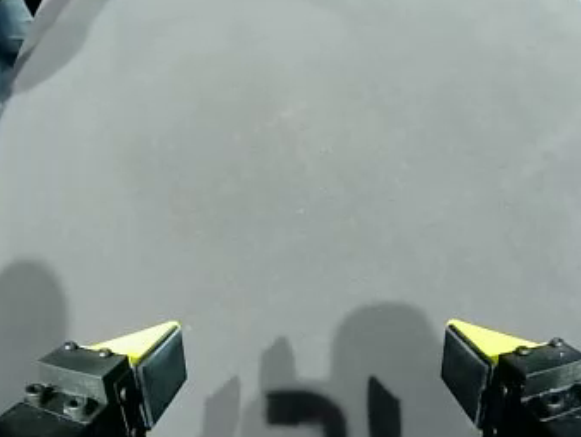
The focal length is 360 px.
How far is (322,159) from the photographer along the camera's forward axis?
11.78 inches

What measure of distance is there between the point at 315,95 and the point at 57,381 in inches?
12.48

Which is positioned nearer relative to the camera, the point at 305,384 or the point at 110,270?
the point at 305,384

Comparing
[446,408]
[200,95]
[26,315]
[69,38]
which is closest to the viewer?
[446,408]

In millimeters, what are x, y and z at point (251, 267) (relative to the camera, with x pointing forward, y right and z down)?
(264, -28, 36)

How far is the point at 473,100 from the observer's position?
314 millimetres

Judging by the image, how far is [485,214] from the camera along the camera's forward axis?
0.858 ft

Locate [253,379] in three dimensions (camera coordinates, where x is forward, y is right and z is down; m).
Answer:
(0.228, -0.026, 0.108)

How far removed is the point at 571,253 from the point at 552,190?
6.2cm

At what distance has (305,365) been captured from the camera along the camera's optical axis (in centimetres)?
22.9

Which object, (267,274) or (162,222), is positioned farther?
(162,222)

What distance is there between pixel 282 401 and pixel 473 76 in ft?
1.156

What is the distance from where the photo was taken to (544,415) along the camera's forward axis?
0.055m

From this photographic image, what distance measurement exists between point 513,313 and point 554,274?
5.3 cm

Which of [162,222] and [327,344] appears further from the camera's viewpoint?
[162,222]

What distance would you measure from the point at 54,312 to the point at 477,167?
385 millimetres

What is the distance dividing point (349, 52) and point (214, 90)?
149 millimetres

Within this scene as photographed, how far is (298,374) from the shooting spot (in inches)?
8.93

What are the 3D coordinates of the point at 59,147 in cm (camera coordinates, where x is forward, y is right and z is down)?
(34.2, -25.9, -7.5)

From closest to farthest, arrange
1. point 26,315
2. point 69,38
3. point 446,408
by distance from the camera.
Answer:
point 446,408
point 26,315
point 69,38

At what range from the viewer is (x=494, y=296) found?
233 mm

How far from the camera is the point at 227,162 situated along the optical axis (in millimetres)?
307

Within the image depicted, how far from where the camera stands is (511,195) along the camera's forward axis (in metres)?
0.266
